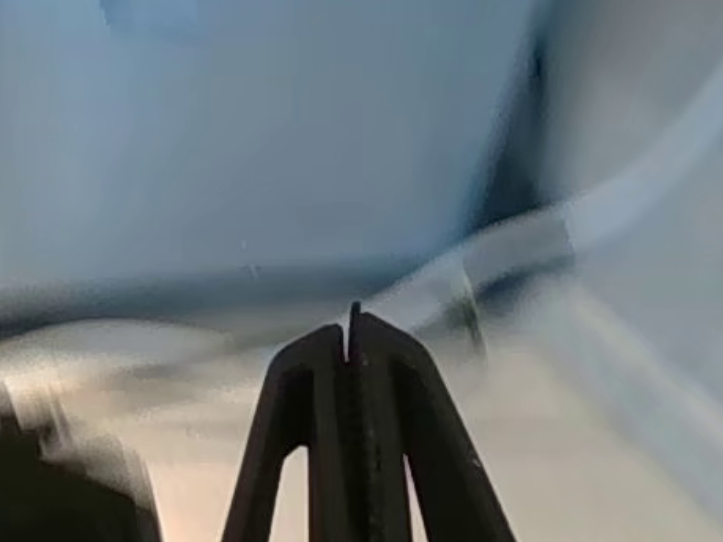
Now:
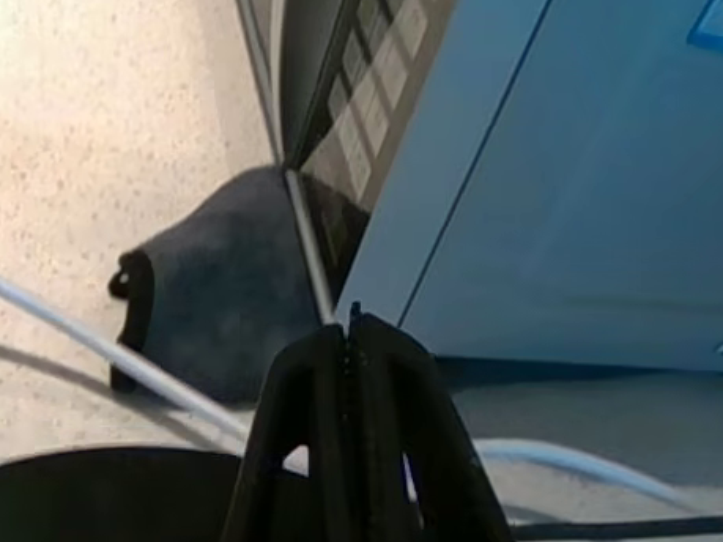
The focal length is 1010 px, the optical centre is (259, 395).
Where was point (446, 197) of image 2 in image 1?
out of view
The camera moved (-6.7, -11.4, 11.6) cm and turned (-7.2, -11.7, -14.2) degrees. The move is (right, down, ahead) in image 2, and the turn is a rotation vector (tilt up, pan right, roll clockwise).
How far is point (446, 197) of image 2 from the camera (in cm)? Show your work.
In image 1: out of view, so can't triangulate
Estimated depth ≈ 36.2 cm
